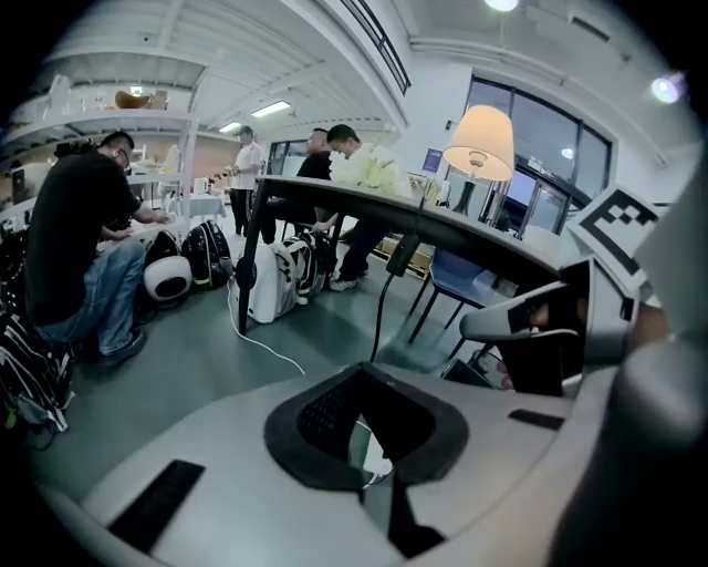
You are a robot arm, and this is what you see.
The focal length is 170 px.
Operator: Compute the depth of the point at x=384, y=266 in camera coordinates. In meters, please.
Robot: approx. 2.22 m
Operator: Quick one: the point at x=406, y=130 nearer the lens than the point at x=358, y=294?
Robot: no
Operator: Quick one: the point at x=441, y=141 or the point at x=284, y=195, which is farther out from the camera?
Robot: the point at x=441, y=141
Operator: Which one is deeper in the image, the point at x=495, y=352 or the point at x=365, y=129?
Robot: the point at x=365, y=129
